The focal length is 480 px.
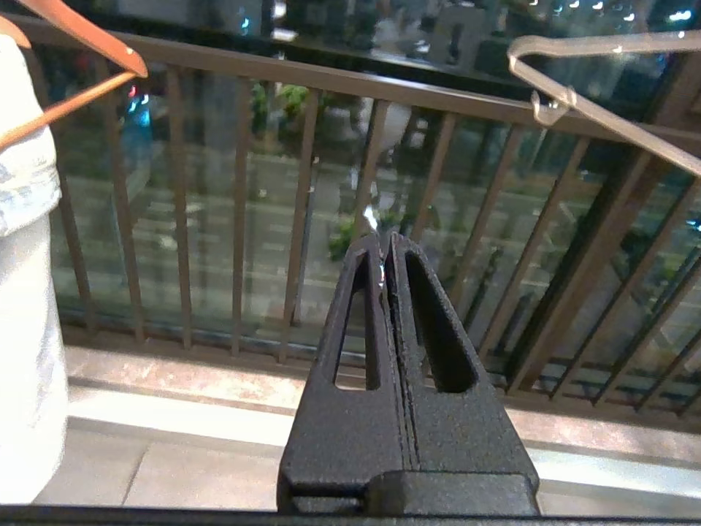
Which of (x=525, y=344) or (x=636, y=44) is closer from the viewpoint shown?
(x=636, y=44)

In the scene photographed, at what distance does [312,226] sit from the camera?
1084 mm

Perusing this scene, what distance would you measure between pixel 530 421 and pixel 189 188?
106.8 centimetres

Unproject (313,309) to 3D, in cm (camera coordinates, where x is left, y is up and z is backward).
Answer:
(9.9, -12.0, -123.4)

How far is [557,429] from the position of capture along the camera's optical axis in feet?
4.265

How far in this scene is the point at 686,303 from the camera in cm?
114.9

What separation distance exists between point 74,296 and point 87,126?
1.645 ft

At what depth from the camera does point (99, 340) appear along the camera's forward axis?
4.192 ft

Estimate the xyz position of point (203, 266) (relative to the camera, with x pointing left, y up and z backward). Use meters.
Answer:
(0.365, -0.008, -1.163)

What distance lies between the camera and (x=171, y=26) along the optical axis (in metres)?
0.862

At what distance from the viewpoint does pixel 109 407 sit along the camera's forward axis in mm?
1315

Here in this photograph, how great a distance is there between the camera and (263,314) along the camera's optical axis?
1254 mm

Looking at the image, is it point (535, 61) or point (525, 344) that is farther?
point (525, 344)

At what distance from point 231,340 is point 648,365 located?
1125 mm

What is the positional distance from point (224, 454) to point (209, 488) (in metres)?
0.105

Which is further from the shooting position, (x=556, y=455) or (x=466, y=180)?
(x=556, y=455)

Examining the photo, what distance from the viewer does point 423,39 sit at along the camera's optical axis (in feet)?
2.846
